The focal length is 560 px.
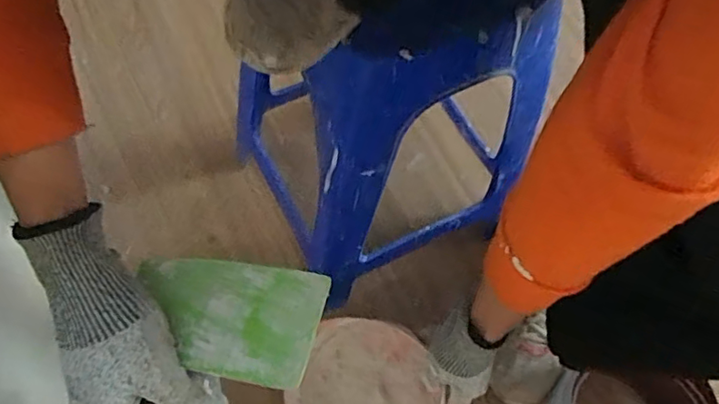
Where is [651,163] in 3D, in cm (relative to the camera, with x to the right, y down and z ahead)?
(14.3, -1.7, 30.3)

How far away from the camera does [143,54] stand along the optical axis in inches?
44.09

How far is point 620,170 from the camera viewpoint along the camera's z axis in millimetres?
317

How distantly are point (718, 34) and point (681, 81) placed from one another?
0.86 inches

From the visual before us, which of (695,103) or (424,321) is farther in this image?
(424,321)

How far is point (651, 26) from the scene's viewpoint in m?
0.286

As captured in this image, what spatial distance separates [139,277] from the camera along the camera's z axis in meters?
0.398

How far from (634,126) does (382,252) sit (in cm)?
52.3

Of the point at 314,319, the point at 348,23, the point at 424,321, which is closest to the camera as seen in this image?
the point at 314,319

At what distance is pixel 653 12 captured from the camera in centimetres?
28.7

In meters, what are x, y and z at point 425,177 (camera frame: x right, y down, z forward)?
(0.109, -0.038, 1.003)

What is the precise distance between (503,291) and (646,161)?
7.41 inches

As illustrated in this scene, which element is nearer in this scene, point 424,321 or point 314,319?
point 314,319

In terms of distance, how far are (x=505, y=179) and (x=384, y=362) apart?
0.297m

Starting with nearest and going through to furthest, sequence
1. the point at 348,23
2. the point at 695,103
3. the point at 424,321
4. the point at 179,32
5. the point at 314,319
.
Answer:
the point at 695,103 → the point at 314,319 → the point at 348,23 → the point at 424,321 → the point at 179,32

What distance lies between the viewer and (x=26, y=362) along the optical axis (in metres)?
0.634

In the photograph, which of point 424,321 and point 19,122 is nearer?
point 19,122

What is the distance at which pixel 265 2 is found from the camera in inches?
18.28

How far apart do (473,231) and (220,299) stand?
63.6 centimetres

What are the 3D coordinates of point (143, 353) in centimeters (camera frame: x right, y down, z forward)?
(-13.3, 9.3, 32.3)

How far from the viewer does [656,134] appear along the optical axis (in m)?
0.293

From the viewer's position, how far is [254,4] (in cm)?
46.4

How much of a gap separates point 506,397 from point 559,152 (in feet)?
1.890
